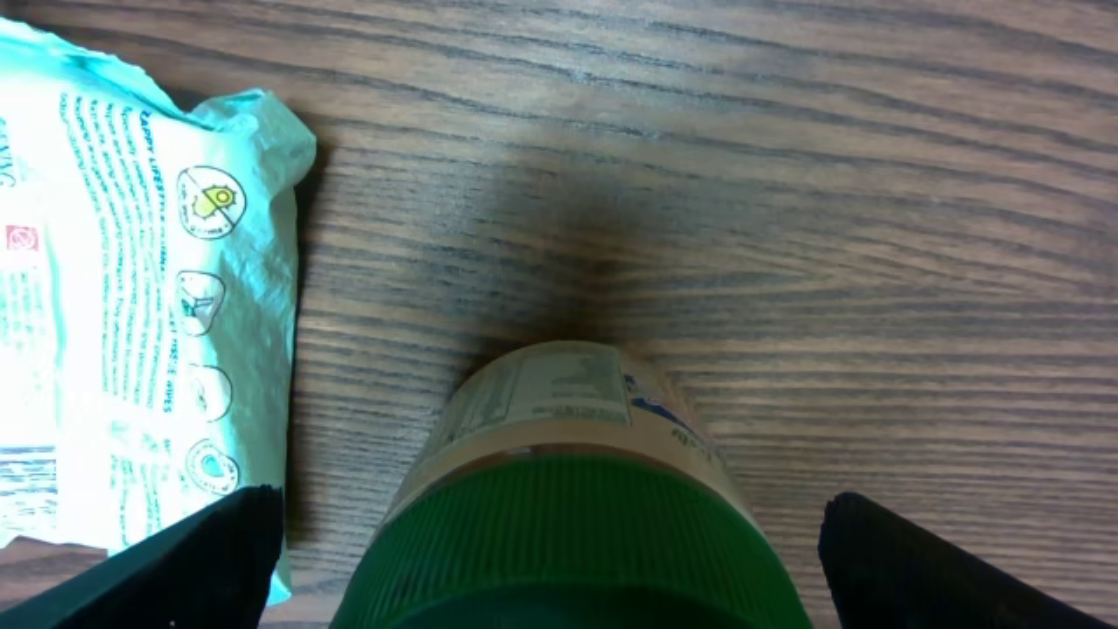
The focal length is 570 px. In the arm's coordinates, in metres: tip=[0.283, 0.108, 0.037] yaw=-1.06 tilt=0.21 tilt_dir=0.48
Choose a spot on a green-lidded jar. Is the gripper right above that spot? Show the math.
Green-lidded jar: pixel (568, 523)
Where the gripper would land: (553, 415)
Offset right in the image: about 0.002 m
Offset up in the image: about 0.020 m (measured in the arm's xy plane; from this camera angle, the point appears below the landing spot)
Image right, in the arm's axes = (cos(yaw), sin(yaw)) = (cos(-1.06), sin(-1.06)) = (0.489, -0.872)
Image up, in the arm's axes = (-sin(yaw), cos(yaw)) = (0.872, 0.489)
Move = offset right * image right + offset up * image up = 0.002 * (0.489, -0.872) + 0.020 * (0.872, 0.489) = (0.018, 0.008) m
New position = tip + move = (0.283, 0.108) + (0.018, 0.008) = (0.301, 0.116) m
Distance to move = sqrt(0.018^2 + 0.008^2) = 0.01970 m
Lined up (within 0.02 m)? 0.01970 < 0.02, so yes
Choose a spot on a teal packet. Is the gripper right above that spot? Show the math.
Teal packet: pixel (149, 255)
Where the gripper would land: (553, 415)
Offset right in the image: about -0.076 m
Offset up in the image: about 0.042 m
Image right, in the arm's axes = (cos(yaw), sin(yaw)) = (cos(-1.06), sin(-1.06)) = (0.489, -0.872)
Image up, in the arm's axes = (-sin(yaw), cos(yaw)) = (0.872, 0.489)
Move = offset right * image right + offset up * image up = -0.076 * (0.489, -0.872) + 0.042 * (0.872, 0.489) = (-0.001, 0.087) m
New position = tip + move = (0.283, 0.108) + (-0.001, 0.087) = (0.282, 0.195) m
Distance to move = sqrt((-0.001)^2 + 0.087^2) = 0.087 m
Lined up (within 0.02 m)? 0.087 >= 0.02, so no
